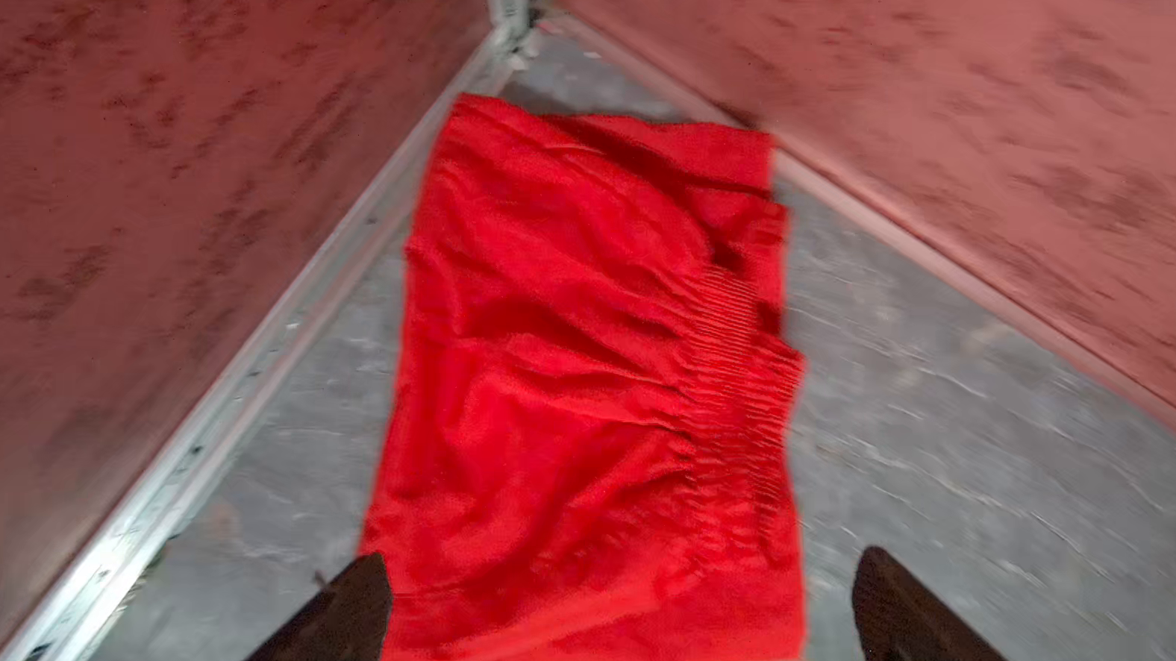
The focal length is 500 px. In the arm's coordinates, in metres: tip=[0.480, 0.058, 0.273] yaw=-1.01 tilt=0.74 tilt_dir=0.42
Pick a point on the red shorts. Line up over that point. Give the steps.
Red shorts: at (583, 527)
Going straight down, the gripper lands at: (569, 486)
Error right in the picture ≈ 0.008 m
Error up in the picture ≈ -0.021 m
Picture right, in the arm's axes = (cos(yaw), sin(yaw)) = (cos(-1.01), sin(-1.01)) = (0.532, -0.847)
Picture up, in the arm's axes = (-sin(yaw), cos(yaw)) = (0.847, 0.532)
Move = error right × picture right + error up × picture up = 0.008 × (0.532, -0.847) + (-0.021) × (0.847, 0.532) = (-0.014, -0.018) m
Target = tip + move = (0.480, 0.058) + (-0.014, -0.018) = (0.466, 0.040) m
Distance to move = √((-0.014)² + (-0.018)²) = 0.023 m
Lined up already (within 0.02 m)? 0.023 ≥ 0.02, so no
